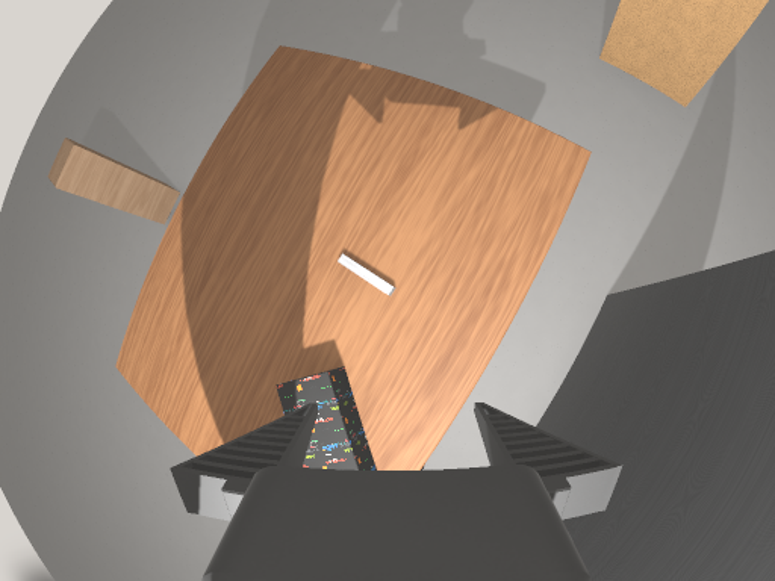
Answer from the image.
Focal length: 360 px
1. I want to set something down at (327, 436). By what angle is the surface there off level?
0 degrees
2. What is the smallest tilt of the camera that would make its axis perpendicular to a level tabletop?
14 degrees
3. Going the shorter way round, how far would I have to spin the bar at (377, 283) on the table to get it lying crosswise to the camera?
34 degrees
